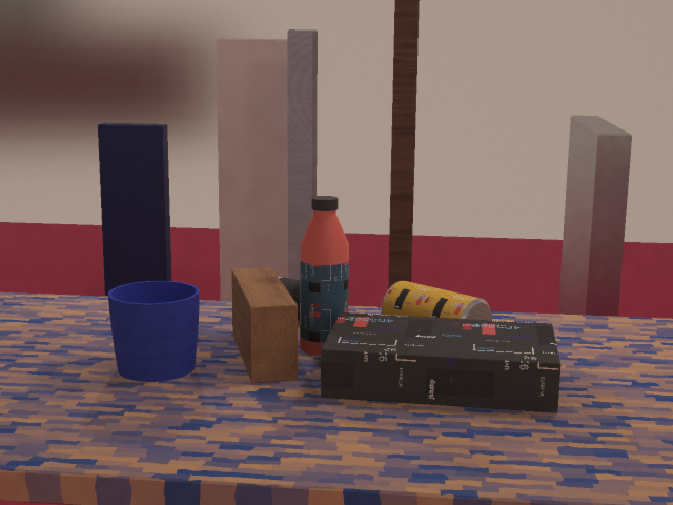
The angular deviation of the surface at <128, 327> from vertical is 4°.
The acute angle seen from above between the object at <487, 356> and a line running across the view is 9°.
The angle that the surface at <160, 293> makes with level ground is 88°.
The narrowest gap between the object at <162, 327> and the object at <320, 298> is 12cm.
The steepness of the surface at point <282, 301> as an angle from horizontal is 2°.
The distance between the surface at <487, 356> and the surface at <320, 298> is 23cm.
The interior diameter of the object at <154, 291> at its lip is 9cm.
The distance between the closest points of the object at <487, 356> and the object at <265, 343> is 3cm.
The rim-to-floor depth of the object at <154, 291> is 8cm.
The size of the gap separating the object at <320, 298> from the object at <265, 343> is 2cm.
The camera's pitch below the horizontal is 13°.
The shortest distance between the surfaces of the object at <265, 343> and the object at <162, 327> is 5cm.
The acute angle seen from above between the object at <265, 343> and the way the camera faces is 13°.
